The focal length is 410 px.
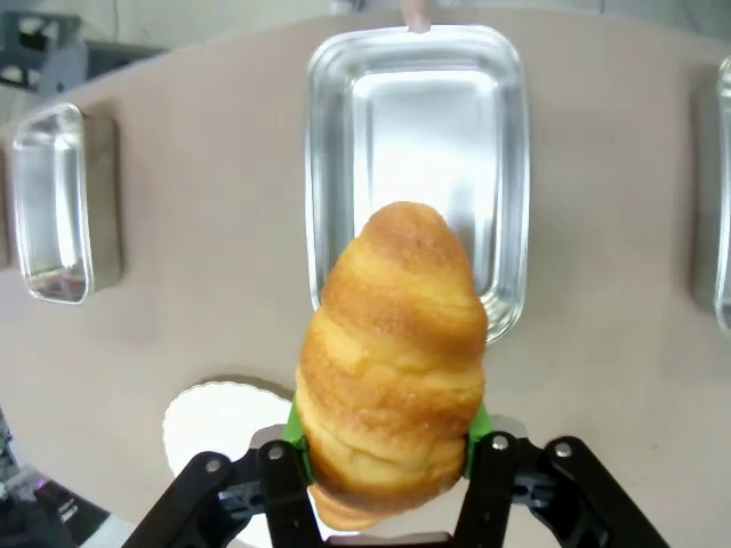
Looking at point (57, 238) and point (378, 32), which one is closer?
point (378, 32)

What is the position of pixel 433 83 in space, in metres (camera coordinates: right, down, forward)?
(0.046, -0.136, 0.257)

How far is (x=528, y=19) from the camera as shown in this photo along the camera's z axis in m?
0.232

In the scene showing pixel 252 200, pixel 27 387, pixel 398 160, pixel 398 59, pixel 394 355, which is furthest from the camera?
pixel 27 387

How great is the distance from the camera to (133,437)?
1.362 feet

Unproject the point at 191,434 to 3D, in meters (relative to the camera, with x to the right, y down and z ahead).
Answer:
(-0.176, 0.153, 0.371)

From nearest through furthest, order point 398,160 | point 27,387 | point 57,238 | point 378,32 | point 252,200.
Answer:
point 378,32 → point 398,160 → point 252,200 → point 57,238 → point 27,387

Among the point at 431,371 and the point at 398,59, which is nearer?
the point at 431,371

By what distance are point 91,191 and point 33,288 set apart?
14.6cm

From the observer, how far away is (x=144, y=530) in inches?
2.99

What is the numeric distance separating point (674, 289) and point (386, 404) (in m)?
0.265

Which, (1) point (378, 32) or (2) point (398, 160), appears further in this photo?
(2) point (398, 160)

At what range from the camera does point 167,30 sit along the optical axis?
1.237 m

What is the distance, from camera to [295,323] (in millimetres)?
325

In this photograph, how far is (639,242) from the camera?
248 millimetres

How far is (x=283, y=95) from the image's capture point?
286 mm

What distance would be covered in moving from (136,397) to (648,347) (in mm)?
492

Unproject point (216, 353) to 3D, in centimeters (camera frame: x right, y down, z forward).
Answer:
(-13.4, 6.4, 35.1)

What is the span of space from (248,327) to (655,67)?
381mm

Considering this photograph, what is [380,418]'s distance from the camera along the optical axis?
10.6 centimetres

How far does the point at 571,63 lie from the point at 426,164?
0.129 metres

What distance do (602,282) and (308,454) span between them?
0.240 metres

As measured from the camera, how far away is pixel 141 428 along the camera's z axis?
0.406 metres
